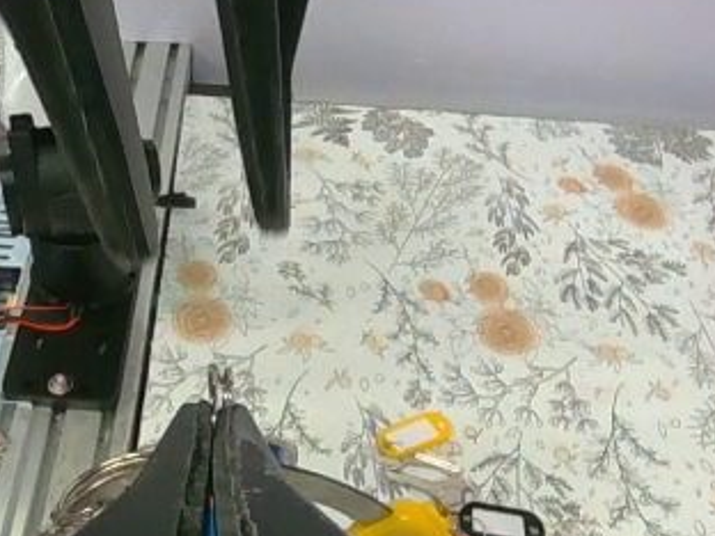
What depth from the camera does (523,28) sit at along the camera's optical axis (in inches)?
32.02

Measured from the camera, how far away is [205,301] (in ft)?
1.95

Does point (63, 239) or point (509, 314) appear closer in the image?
point (63, 239)

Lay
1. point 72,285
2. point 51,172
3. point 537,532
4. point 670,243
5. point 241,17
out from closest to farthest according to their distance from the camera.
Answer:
1. point 241,17
2. point 51,172
3. point 537,532
4. point 72,285
5. point 670,243

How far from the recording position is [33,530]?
45.9 centimetres

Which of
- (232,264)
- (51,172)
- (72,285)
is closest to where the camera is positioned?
(51,172)

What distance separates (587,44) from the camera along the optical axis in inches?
32.63

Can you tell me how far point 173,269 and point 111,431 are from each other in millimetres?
139

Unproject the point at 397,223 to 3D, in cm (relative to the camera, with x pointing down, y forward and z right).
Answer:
(-3.2, 67.6, 2.7)

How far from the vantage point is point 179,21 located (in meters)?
0.79

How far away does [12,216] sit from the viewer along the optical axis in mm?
483

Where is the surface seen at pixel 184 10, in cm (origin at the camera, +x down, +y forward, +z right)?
(-22.6, 78.4, -15.2)

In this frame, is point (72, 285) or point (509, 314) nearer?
point (72, 285)

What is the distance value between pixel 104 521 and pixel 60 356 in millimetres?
471

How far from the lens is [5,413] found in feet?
1.66

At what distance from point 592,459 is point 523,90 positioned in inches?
16.14

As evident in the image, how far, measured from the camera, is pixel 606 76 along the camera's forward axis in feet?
2.80

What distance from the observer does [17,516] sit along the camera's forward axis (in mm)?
462

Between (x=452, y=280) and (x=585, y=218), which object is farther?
(x=585, y=218)

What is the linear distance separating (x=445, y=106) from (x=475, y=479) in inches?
17.00

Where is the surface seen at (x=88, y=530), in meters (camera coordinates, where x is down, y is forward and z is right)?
(0.027, 0.087, -0.027)

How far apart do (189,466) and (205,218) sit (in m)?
0.55

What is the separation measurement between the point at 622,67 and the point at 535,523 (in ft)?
1.58
